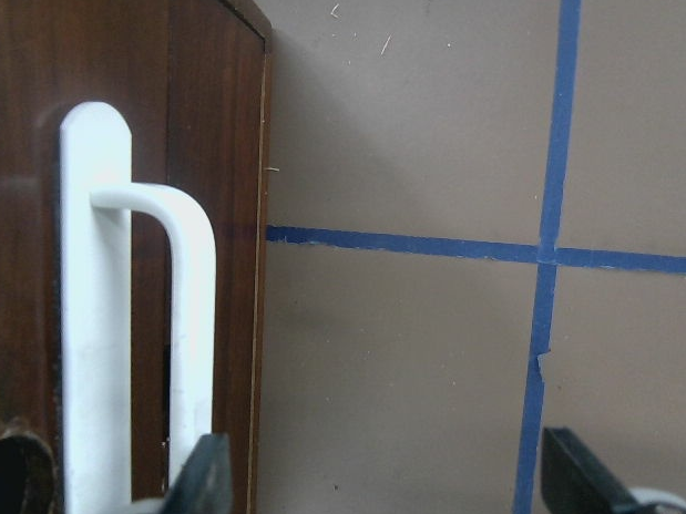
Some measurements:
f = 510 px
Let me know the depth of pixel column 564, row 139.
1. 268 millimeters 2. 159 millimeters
1
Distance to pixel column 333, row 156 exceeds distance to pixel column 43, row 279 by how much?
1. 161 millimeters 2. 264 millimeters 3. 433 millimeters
1
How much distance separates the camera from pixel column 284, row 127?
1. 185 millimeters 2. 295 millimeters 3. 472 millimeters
2
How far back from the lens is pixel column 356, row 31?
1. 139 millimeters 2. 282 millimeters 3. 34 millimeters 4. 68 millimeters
2
